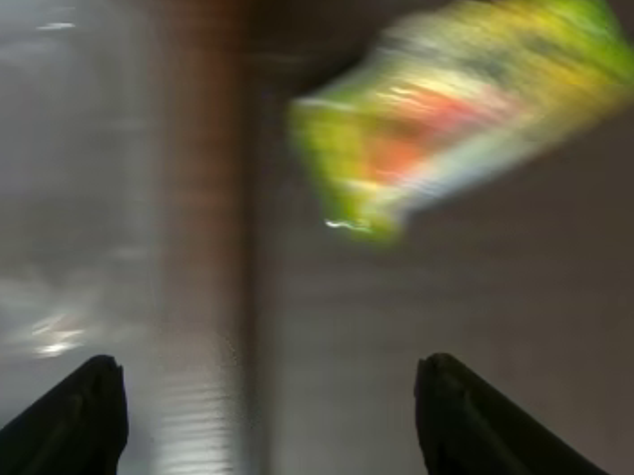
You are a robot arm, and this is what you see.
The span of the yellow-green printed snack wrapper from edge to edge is 7.4 centimetres.
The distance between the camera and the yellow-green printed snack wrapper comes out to 23.3 centimetres.
